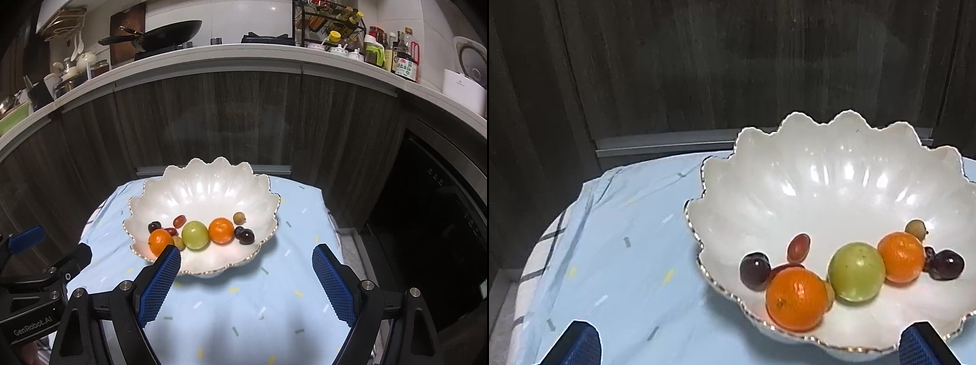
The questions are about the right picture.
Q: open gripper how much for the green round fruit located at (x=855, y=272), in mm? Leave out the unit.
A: 48
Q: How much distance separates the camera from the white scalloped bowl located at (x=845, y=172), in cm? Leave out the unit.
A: 42.7
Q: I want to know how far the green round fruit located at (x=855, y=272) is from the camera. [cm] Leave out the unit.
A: 30.5
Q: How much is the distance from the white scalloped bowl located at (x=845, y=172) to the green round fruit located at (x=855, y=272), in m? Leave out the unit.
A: 0.155
